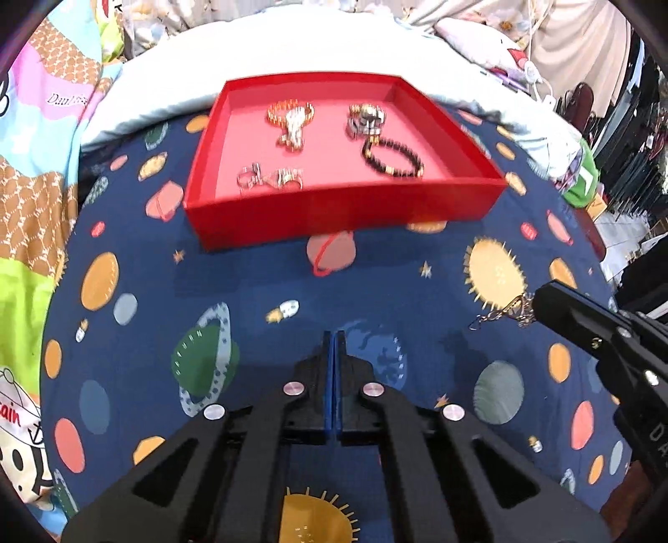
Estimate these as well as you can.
Query: Please tell me the depth of the gold earring seen at (501, 315) as seen from the camera. [millimetres] Tell me briefly.
Result: The camera is 166 millimeters from the gold earring seen at (501, 315).
Query: camera to the spot at (394, 336) distance pls
[millimetres] Tell me briefly.
Result: Roughly 157 millimeters from the viewpoint.
Query: For the log: distance between the red tray seen at (334, 208) and the spot at (235, 295)? [millimetres] Tell me briefly.
Result: Just about 86 millimeters.
Query: How far is the watch seen at (366, 117) from me, looking through this camera? [millimetres] Tell me briefly.
Result: About 254 millimeters from the camera.
Query: Measure the watch seen at (366, 117) to the gold earring seen at (501, 315), straight line. [millimetres] Tell me briefly.
Result: approx 245 millimeters
Query: I'm trying to figure out if the red tray seen at (334, 208) or the spot at (380, 91) is closer to the camera. Which? Tell me briefly.
Result: Pretty sure it's the red tray seen at (334, 208).
Query: In the actual world, the spot at (394, 336) is how far from the spot at (416, 306)? [millimetres] Tell me briefly.
Result: Straight line: 27 millimeters.
